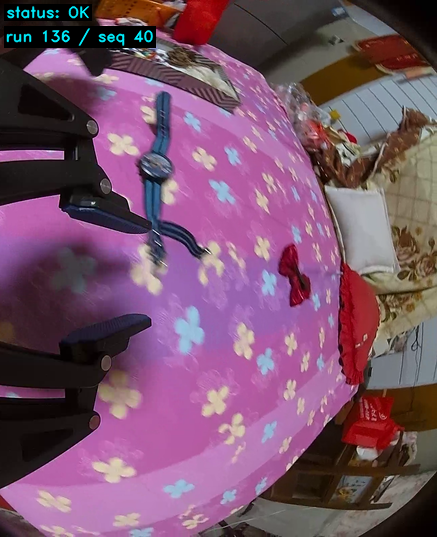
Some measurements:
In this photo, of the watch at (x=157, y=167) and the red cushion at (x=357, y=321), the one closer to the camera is the watch.
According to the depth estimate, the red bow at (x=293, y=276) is 0.32 m from the camera.
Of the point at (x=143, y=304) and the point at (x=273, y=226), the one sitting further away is the point at (x=273, y=226).
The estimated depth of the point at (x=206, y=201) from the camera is 0.25 m.
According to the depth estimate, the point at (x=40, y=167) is 0.04 m from the camera.
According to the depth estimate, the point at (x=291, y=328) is 0.31 m from the camera.
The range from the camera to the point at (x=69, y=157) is 0.06 m.
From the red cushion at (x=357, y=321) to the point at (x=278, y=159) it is 0.50 m.
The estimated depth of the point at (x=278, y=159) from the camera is 0.43 m.
